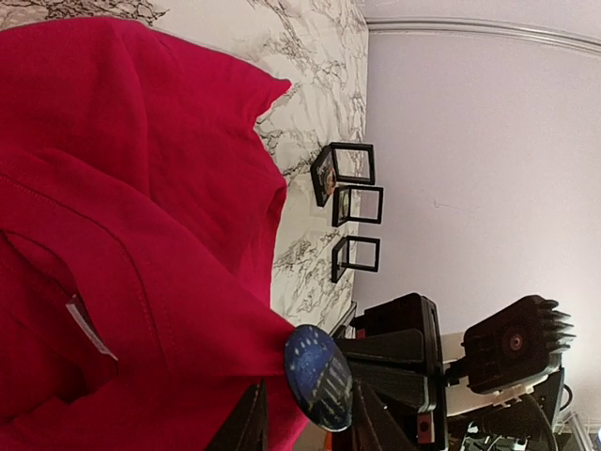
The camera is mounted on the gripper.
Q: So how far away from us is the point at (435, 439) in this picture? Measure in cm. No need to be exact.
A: Measured from the camera, the point at (435, 439) is 14 cm away.
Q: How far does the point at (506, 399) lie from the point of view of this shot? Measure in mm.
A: Measured from the camera, the point at (506, 399) is 127 mm away.
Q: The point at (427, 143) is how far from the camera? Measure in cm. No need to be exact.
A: The depth of the point at (427, 143) is 69 cm.
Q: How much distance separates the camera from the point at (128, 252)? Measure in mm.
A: The point at (128, 252) lies at roughly 101 mm from the camera.
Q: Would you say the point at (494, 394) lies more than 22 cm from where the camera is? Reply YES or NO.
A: NO.
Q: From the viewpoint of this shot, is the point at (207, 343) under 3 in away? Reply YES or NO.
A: NO.
